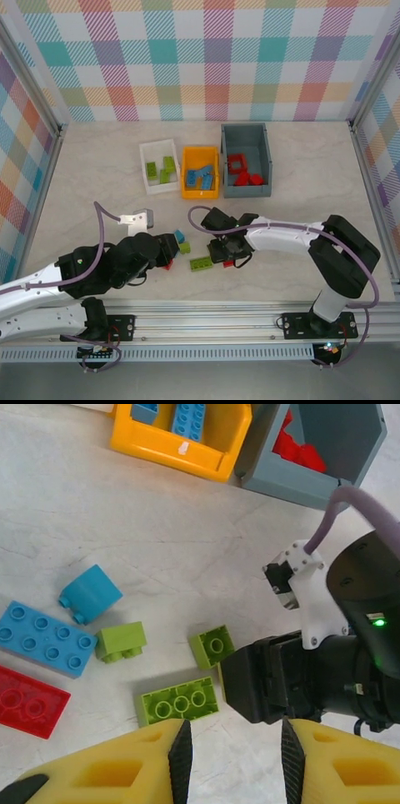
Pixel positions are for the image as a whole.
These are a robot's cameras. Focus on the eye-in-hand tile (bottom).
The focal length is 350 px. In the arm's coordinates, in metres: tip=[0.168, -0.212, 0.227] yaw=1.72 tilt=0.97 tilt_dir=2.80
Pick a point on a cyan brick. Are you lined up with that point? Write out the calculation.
Cyan brick: pixel (89, 593)
Spot straight below the gripper: (71, 737)
Gap right in the picture ~ -0.008 m, after correcting for the viewing angle (in raw pixels, the point is right of the landing spot)
Gap up in the picture ~ 0.101 m
Picture right, in the arm's axes = (cos(yaw), sin(yaw)) = (cos(1.72), sin(1.72)) = (-0.149, 0.989)
Picture up, in the arm's axes = (-sin(yaw), cos(yaw)) = (-0.989, -0.149)
Move = gap right * picture right + gap up * picture up = -0.008 * (-0.149, 0.989) + 0.101 * (-0.989, -0.149) = (-0.099, -0.023) m
New position = tip + move = (0.168, -0.212) + (-0.099, -0.023) = (0.069, -0.235) m
Distance to move = sqrt((-0.099)**2 + (-0.023)**2) = 0.102 m
Lined up (within 0.02 m)? 0.102 >= 0.02, so no
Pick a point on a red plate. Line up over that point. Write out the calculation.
Red plate: pixel (8, 696)
Spot straight below the gripper: (71, 737)
Gap right in the picture ~ -0.046 m
Gap up in the picture ~ 0.025 m
Picture right, in the arm's axes = (cos(yaw), sin(yaw)) = (cos(1.72), sin(1.72)) = (-0.149, 0.989)
Picture up, in the arm's axes = (-sin(yaw), cos(yaw)) = (-0.989, -0.149)
Move = gap right * picture right + gap up * picture up = -0.046 * (-0.149, 0.989) + 0.025 * (-0.989, -0.149) = (-0.018, -0.049) m
New position = tip + move = (0.168, -0.212) + (-0.018, -0.049) = (0.150, -0.261) m
Distance to move = sqrt((-0.018)**2 + (-0.049)**2) = 0.052 m
Already lined up (within 0.02 m)? 0.052 >= 0.02, so no
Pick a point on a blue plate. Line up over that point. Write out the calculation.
Blue plate: pixel (41, 637)
Spot straight below the gripper: (71, 737)
Gap right in the picture ~ -0.034 m
Gap up in the picture ~ 0.066 m
Picture right, in the arm's axes = (cos(yaw), sin(yaw)) = (cos(1.72), sin(1.72)) = (-0.149, 0.989)
Picture up, in the arm's axes = (-sin(yaw), cos(yaw)) = (-0.989, -0.149)
Move = gap right * picture right + gap up * picture up = -0.034 * (-0.149, 0.989) + 0.066 * (-0.989, -0.149) = (-0.060, -0.043) m
New position = tip + move = (0.168, -0.212) + (-0.060, -0.043) = (0.108, -0.255) m
Distance to move = sqrt((-0.060)**2 + (-0.043)**2) = 0.074 m
Already lined up (within 0.02 m)? 0.074 >= 0.02, so no
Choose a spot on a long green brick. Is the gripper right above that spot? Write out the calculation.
Long green brick: pixel (179, 702)
Spot straight below the gripper: (71, 737)
Gap right in the picture ~ 0.077 m
Gap up in the picture ~ 0.028 m
Picture right, in the arm's axes = (cos(yaw), sin(yaw)) = (cos(1.72), sin(1.72)) = (-0.149, 0.989)
Picture up, in the arm's axes = (-sin(yaw), cos(yaw)) = (-0.989, -0.149)
Move = gap right * picture right + gap up * picture up = 0.077 * (-0.149, 0.989) + 0.028 * (-0.989, -0.149) = (-0.039, 0.072) m
New position = tip + move = (0.168, -0.212) + (-0.039, 0.072) = (0.129, -0.140) m
Distance to move = sqrt((-0.039)**2 + 0.072**2) = 0.082 m
Lined up (within 0.02 m)? 0.082 >= 0.02, so no
